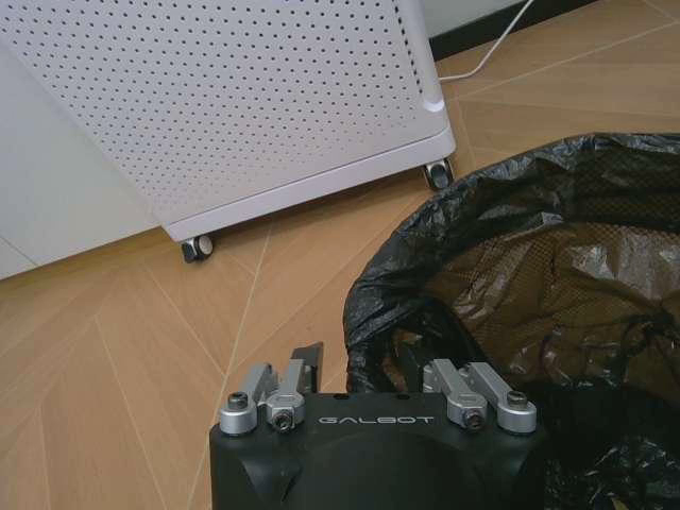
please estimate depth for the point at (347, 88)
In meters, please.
0.588m
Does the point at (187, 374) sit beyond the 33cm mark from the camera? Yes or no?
yes
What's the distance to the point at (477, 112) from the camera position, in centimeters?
82.1cm
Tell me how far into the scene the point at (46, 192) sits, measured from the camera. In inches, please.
32.1in
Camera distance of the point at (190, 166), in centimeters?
69.4cm
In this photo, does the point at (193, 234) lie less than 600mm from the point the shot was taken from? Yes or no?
no
